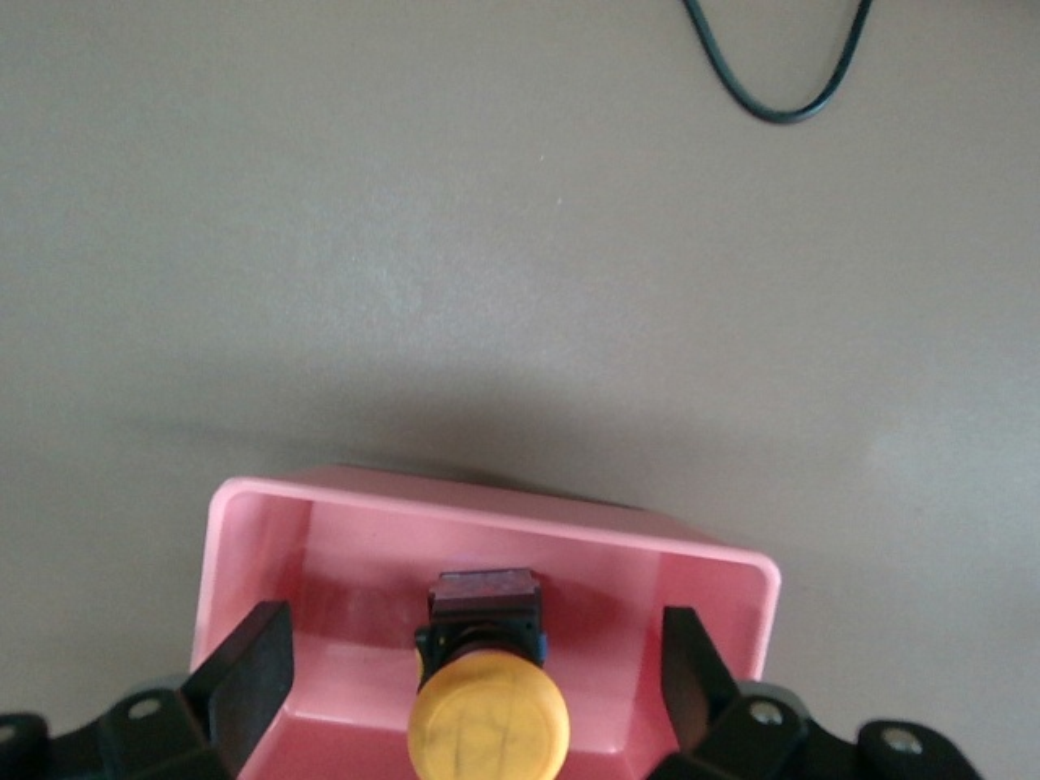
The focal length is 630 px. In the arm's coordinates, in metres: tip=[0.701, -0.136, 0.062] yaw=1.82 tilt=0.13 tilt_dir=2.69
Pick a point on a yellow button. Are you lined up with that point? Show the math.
Yellow button: at (489, 715)
Where the gripper would land: (478, 556)
Offset right in the image ≈ 0.001 m
Offset up in the image ≈ -0.016 m
Image right, in the arm's axes = (cos(yaw), sin(yaw)) = (cos(1.82), sin(1.82)) = (-0.247, 0.969)
Image up, in the arm's axes = (-sin(yaw), cos(yaw)) = (-0.969, -0.247)
Move = offset right * image right + offset up * image up = 0.001 * (-0.247, 0.969) + (-0.016) * (-0.969, -0.247) = (0.015, 0.005) m
New position = tip + move = (0.701, -0.136) + (0.015, 0.005) = (0.716, -0.131) m
Distance to move = sqrt(0.015^2 + 0.005^2) = 0.016 m
Lined up (within 0.02 m)? 0.016 < 0.02, so yes
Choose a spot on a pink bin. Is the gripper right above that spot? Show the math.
Pink bin: at (345, 543)
Where the gripper would land: (478, 556)
Offset right in the image ≈ -0.047 m
Offset up in the image ≈ 0.006 m
Image right, in the arm's axes = (cos(yaw), sin(yaw)) = (cos(1.82), sin(1.82)) = (-0.247, 0.969)
Image up, in the arm's axes = (-sin(yaw), cos(yaw)) = (-0.969, -0.247)
Move = offset right * image right + offset up * image up = -0.047 * (-0.247, 0.969) + 0.006 * (-0.969, -0.247) = (0.006, -0.047) m
New position = tip + move = (0.701, -0.136) + (0.006, -0.047) = (0.707, -0.183) m
Distance to move = sqrt(0.006^2 + (-0.047)^2) = 0.047 m
Lined up (within 0.02 m)? 0.047 >= 0.02, so no
